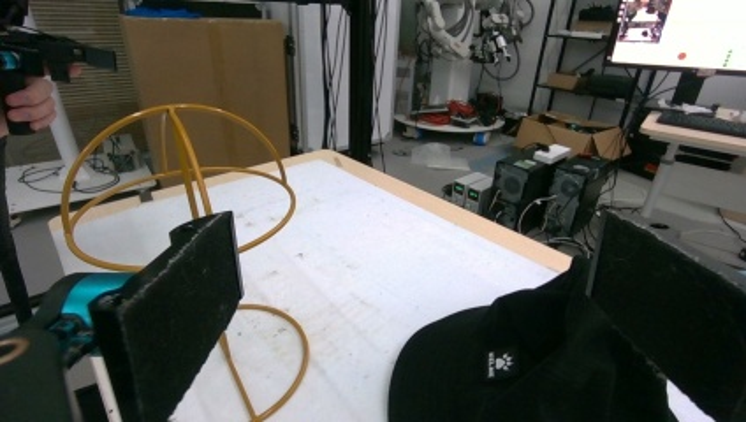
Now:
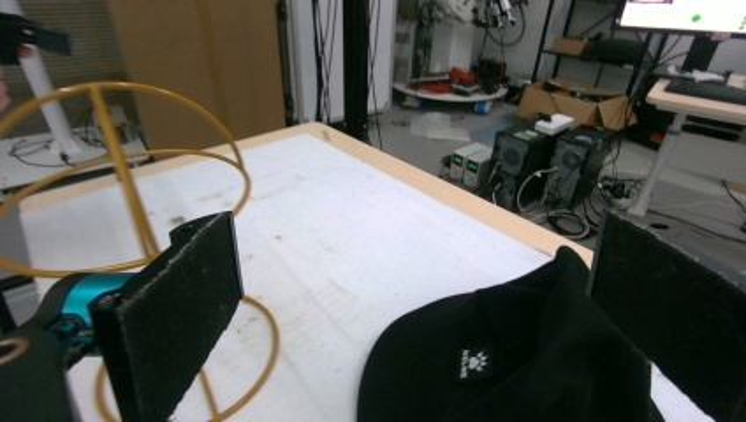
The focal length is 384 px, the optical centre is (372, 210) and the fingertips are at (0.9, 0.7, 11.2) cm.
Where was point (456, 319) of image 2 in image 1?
[480, 325]
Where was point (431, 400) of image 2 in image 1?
[462, 397]
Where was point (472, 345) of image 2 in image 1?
[497, 347]
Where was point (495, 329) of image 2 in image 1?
[519, 332]
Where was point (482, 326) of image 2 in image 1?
[507, 330]
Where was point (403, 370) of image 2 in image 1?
[431, 373]
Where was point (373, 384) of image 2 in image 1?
[403, 386]
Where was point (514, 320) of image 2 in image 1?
[538, 321]
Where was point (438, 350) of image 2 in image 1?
[465, 354]
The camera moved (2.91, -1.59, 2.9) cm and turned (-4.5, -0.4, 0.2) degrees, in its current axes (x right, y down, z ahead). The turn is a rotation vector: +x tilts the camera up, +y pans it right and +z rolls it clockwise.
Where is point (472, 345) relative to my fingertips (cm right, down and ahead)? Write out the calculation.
Match in image 1: (497, 347)
Lens distortion: small
Corrected for the turn = (497, 347) rotated by (4.5, 0.4, -0.2) degrees = (497, 314)
Disparity in y = 314 - 345 = -31 px
Pixels from centre = 314 - 210 = 104 px
Depth = (focal length * move down - pixels from centre * move ahead) / disparity = (384 * (-1.59) - 104 * 2.9) / (-31) = (-610.56 - 301.6) / (-31) = -912.16 / (-31) = 29.4 cm
Right of the camera = (x - centre x) * depth / focal length = (472 - 372) * 29.4 / 384 = 7.7 cm
Down from the camera = (y - centre y) * depth / focal length = (345 - 210) * 29.4 / 384 = 10.3 cm
Offset = (right, down, depth) - fingertips = (7.7, 10.3, 29.4) - (0.9, 0.7, 11.2) = (6.8, 9.6, 18.2) cm
If I closed now, would that point be between the fingertips? no
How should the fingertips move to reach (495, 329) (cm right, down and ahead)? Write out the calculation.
Match in image 1: (519, 332)
Lens distortion: small
Corrected for the turn = (519, 332) rotated by (4.5, 0.4, -0.2) degrees = (519, 299)
Disparity in y = 299 - 329 = -30 px
Pixels from centre = 299 - 210 = 89 px
Depth = (focal length * move down - pixels from centre * move ahead) / disparity = (384 * (-1.59) - 89 * 2.9) / (-30) = (-610.56 - 258.1) / (-30) = -868.66 / (-30) = 29.0 cm
Right of the camera = (x - centre x) * depth / focal length = (495 - 372) * 29.0 / 384 = 9.3 cm
Down from the camera = (y - centre y) * depth / focal length = (329 - 210) * 29.0 / 384 = 9.0 cm
Offset = (right, down, depth) - fingertips = (9.3, 9.0, 29.0) - (0.9, 0.7, 11.2) = (8.4, 8.3, 17.8) cm
If I closed now, would that point be between the fingertips? no
